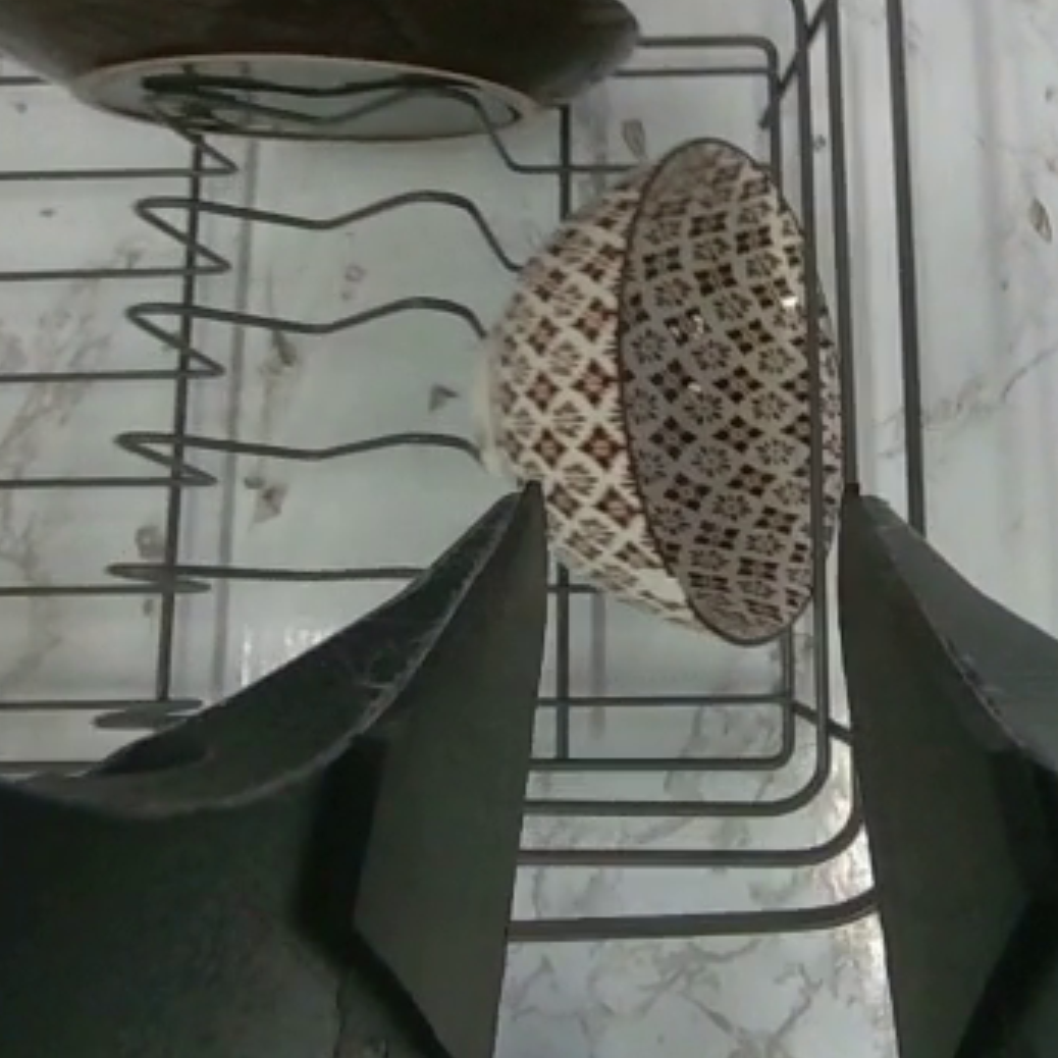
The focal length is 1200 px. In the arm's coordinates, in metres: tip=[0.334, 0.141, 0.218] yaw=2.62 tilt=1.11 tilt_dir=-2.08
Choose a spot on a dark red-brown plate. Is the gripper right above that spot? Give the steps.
Dark red-brown plate: pixel (240, 25)
Where the gripper would land: (709, 585)
Offset right in the image: about -0.094 m
Offset up in the image: about 0.109 m
Image right, in the arm's axes = (cos(yaw), sin(yaw)) = (cos(2.62), sin(2.62)) = (-0.867, 0.498)
Image up, in the arm's axes = (-sin(yaw), cos(yaw)) = (-0.498, -0.867)
Move = offset right * image right + offset up * image up = -0.094 * (-0.867, 0.498) + 0.109 * (-0.498, -0.867) = (0.027, -0.141) m
New position = tip + move = (0.334, 0.141) + (0.027, -0.141) = (0.361, 0.000) m
Length of the move = sqrt(0.027^2 + (-0.141)^2) = 0.144 m
Lined up (within 0.02 m)? 0.144 >= 0.02, so no
